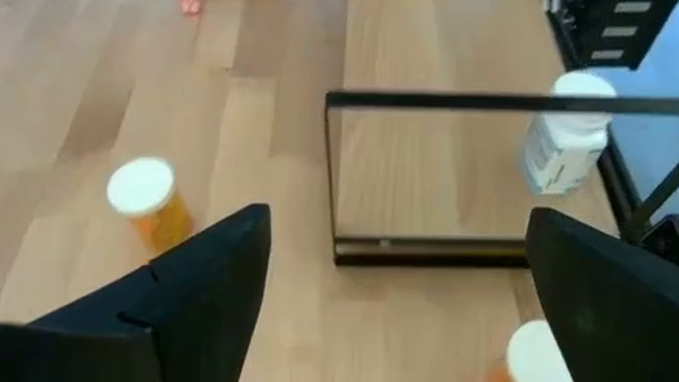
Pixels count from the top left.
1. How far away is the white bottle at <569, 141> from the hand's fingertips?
Estimated at 0.250 metres.
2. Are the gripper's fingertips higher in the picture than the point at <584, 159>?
No.
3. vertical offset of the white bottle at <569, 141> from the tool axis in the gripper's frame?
The gripper should go 0.053 metres down.
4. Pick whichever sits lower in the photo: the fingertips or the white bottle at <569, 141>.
The fingertips are lower in the photo.
